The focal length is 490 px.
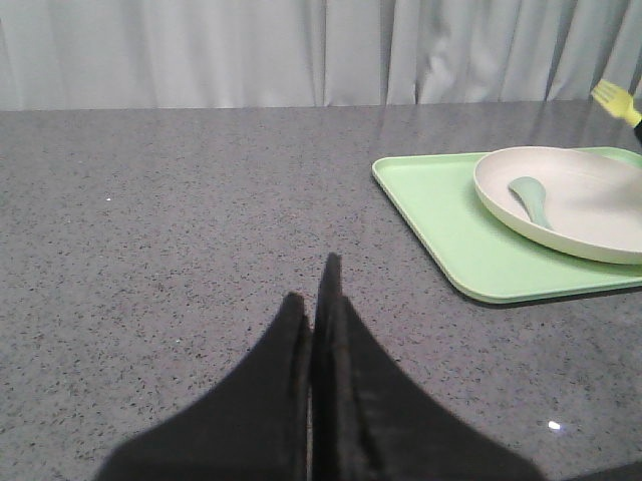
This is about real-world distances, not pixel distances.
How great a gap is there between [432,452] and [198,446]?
0.028m

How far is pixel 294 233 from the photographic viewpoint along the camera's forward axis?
1.557 feet

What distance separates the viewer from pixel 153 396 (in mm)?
308

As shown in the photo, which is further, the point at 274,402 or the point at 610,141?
the point at 610,141

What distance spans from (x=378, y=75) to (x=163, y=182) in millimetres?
417

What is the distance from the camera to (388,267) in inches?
17.14

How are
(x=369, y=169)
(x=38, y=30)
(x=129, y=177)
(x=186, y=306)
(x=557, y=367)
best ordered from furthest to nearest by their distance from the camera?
(x=38, y=30) → (x=369, y=169) → (x=129, y=177) → (x=186, y=306) → (x=557, y=367)

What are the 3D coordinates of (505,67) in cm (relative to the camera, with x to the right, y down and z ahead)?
(31.6, -25.9, 85.3)

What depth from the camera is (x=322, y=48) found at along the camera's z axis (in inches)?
30.03

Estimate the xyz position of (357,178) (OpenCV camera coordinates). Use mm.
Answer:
(43, -47, 587)

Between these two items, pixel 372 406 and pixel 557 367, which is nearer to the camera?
pixel 372 406

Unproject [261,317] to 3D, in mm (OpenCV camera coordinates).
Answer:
(-46, 75, 372)

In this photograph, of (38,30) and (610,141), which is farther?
(610,141)

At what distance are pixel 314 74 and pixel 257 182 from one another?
29.2cm

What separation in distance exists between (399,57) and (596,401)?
60.8 centimetres

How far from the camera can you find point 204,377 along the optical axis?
32.2 centimetres

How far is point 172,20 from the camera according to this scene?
27.48 inches

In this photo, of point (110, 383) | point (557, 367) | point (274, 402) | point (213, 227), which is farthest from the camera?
point (213, 227)

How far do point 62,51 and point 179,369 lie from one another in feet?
1.819

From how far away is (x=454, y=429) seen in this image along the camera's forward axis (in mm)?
67

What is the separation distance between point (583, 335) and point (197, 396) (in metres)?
0.285

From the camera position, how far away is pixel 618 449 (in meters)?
0.294

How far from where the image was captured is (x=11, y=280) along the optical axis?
396 mm
